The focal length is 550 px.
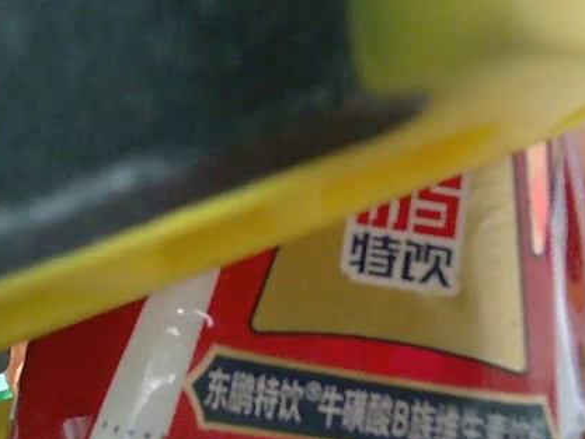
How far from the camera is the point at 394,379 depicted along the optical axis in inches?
2.17

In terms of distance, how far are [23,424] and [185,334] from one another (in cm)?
1.9

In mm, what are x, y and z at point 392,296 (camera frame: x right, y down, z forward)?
(10, 8, 59)

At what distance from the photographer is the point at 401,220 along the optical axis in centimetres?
6.2

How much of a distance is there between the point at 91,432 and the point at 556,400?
0.152 feet

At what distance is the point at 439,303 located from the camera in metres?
0.058

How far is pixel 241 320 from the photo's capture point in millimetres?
58

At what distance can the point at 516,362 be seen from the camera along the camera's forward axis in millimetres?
56

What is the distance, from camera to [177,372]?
57 mm

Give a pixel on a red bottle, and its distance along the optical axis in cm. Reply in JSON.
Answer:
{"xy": [389, 415], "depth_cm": 5.4}

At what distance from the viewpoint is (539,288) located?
59 millimetres

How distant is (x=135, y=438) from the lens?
0.177ft

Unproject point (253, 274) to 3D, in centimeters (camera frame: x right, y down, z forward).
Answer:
(-0.4, 0.6, 6.0)

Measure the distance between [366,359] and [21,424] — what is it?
0.118ft

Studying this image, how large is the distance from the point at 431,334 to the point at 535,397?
1.2 centimetres
